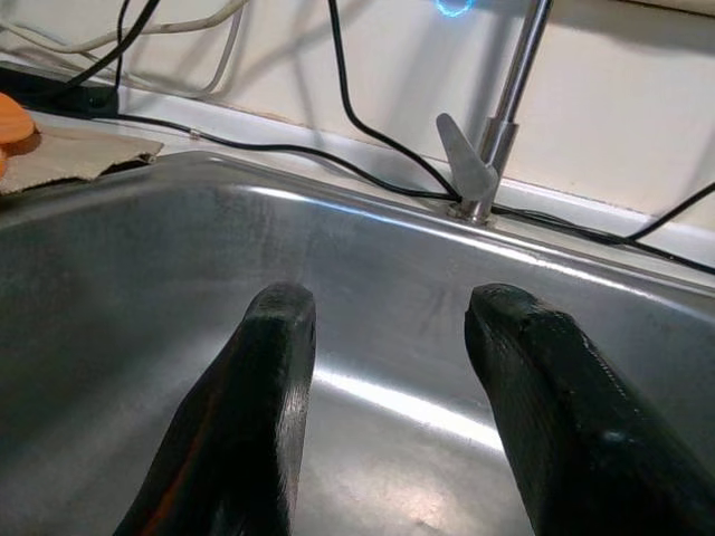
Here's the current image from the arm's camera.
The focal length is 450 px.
depth to the spot at x=562, y=145 (m): 0.423
the spot at x=146, y=49 distance to camera (m): 0.480
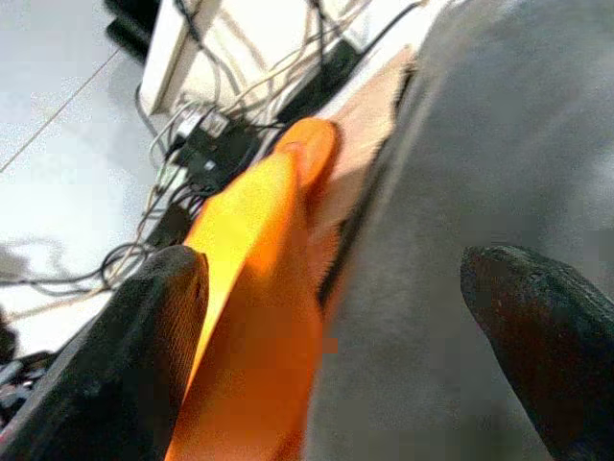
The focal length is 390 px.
depth to the spot at x=516, y=26 (m): 0.244
the spot at x=532, y=161 distance to camera (m): 0.269
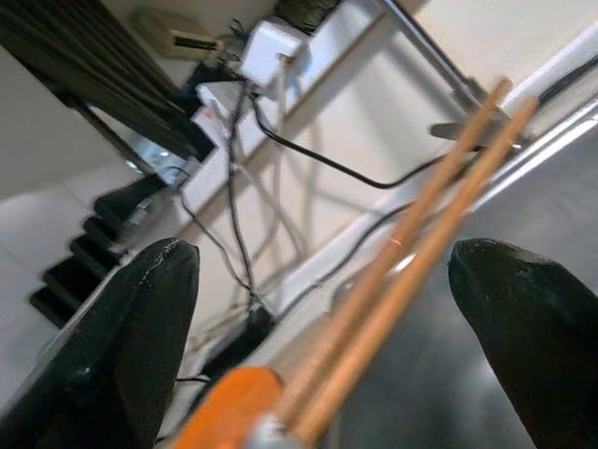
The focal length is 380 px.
depth to the spot at x=580, y=321 (m): 0.061
the spot at x=270, y=118 distance to camera (m): 0.461
